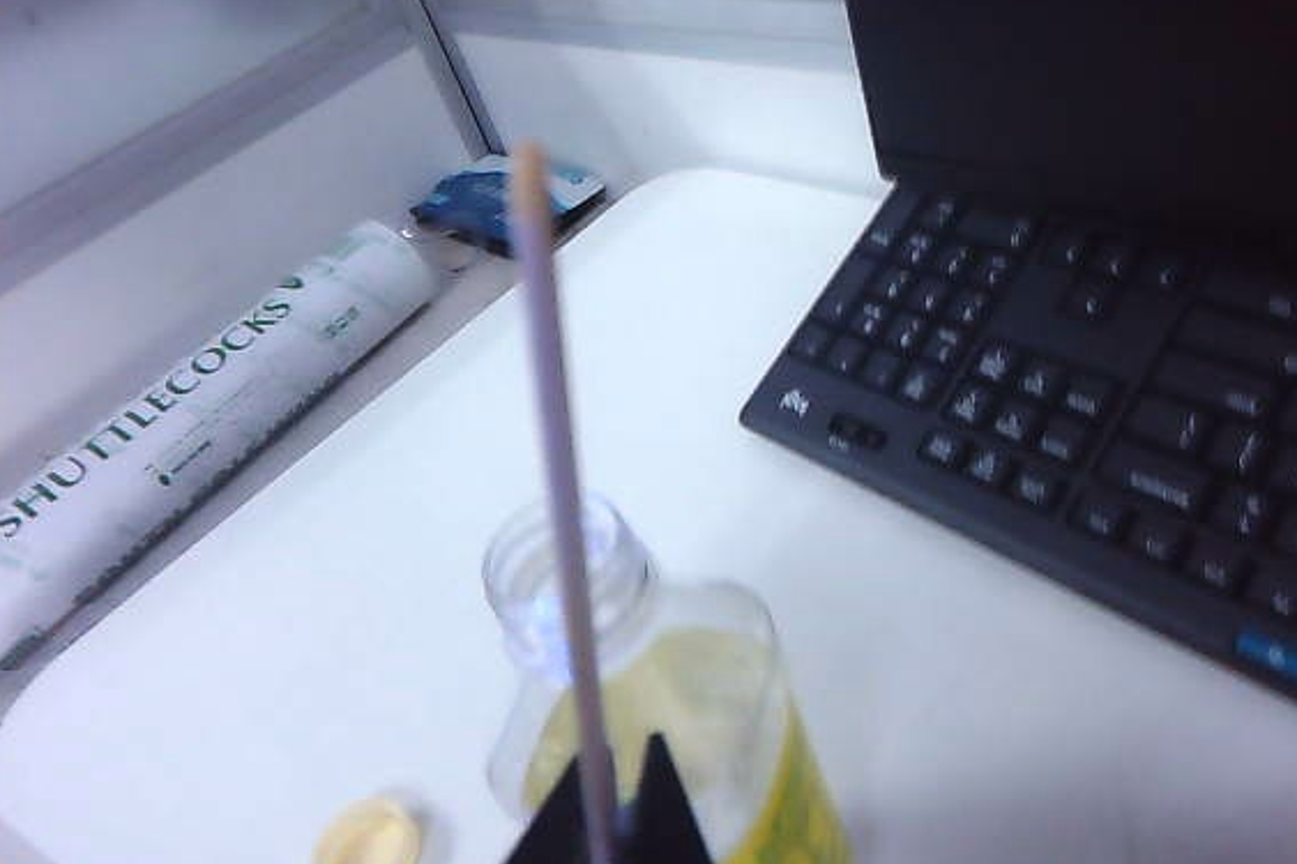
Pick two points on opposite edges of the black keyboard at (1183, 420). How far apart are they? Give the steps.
Actual size ≈ 13.3 cm
Edge pixels: (1096, 597), (1260, 265)
Size in the image = √((1260 - 1096)² + (597 - 265)²) = 370 px
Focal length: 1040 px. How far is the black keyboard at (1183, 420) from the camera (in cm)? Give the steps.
Distance = focal length × actual size / size in the image = 1040 × 13.3 / 370 = 37.4 cm
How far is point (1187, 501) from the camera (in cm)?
34.1
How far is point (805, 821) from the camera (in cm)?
24.1
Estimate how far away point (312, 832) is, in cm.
36.7
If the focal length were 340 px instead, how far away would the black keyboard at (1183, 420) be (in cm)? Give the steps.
Distance = focal length × actual size / size in the image = 340 × 13.3 / 370 = 12.2 cm
